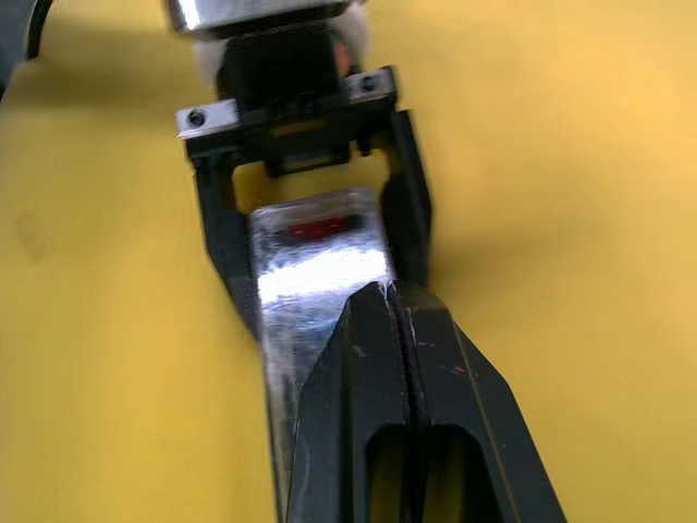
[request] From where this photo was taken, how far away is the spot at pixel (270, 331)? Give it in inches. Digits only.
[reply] 4.5
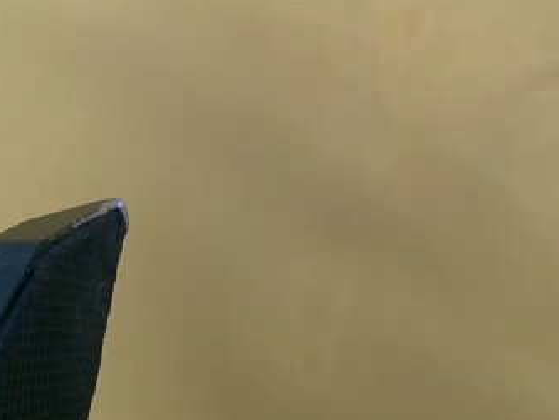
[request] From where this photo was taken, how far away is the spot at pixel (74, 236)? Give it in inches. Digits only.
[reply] 3.2
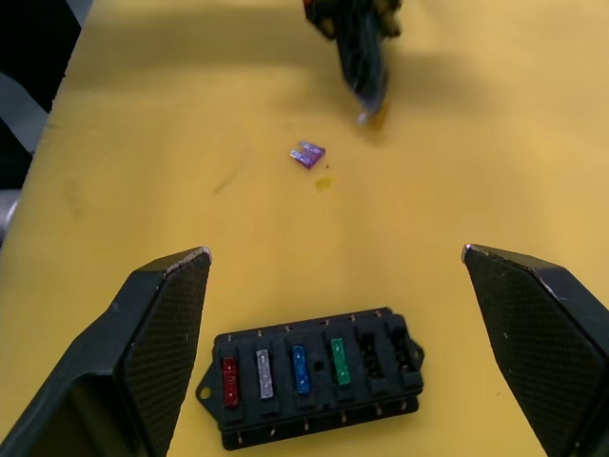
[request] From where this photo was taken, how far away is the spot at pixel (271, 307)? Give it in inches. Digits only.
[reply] 7.8
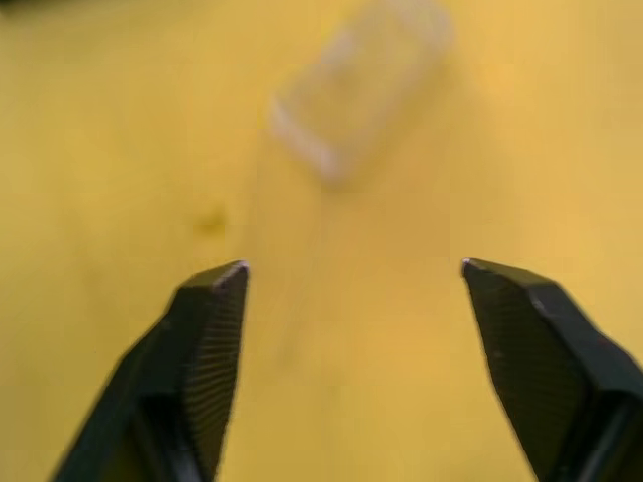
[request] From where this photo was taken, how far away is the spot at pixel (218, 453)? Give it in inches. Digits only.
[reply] 2.9
